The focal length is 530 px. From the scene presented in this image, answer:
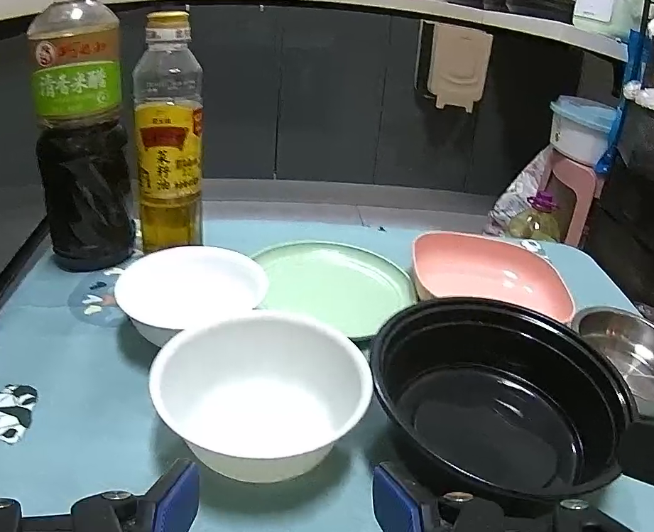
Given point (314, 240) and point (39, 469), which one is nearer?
point (39, 469)

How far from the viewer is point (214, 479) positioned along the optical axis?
0.888 feet

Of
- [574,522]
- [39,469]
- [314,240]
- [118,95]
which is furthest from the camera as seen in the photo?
[314,240]

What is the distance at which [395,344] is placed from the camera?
331 mm

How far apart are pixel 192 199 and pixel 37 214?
1.411ft

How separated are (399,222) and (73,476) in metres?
1.688

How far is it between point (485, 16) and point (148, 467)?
1708mm

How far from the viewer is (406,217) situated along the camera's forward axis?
192.5 cm

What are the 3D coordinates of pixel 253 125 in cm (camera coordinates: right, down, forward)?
(-24.3, -48.6, 177.2)

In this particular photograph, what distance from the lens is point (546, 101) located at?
178.1cm

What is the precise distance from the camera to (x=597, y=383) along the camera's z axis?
32.0cm

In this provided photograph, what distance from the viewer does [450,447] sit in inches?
12.15

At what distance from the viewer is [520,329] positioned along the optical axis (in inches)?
14.26

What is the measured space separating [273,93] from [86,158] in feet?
4.612

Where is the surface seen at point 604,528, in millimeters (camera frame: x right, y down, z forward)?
(51, 44, 78)

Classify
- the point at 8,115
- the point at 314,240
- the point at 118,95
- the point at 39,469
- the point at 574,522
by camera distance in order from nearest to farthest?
the point at 574,522, the point at 39,469, the point at 118,95, the point at 314,240, the point at 8,115

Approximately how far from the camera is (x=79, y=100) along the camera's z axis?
1.229ft

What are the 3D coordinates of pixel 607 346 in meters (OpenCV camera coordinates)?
(0.250, 0.062, 0.423)

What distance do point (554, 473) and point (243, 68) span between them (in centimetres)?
163.5

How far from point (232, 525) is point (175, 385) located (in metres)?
0.085

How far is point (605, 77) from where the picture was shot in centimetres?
161.4

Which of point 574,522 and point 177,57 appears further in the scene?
point 177,57

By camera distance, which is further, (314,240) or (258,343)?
(314,240)
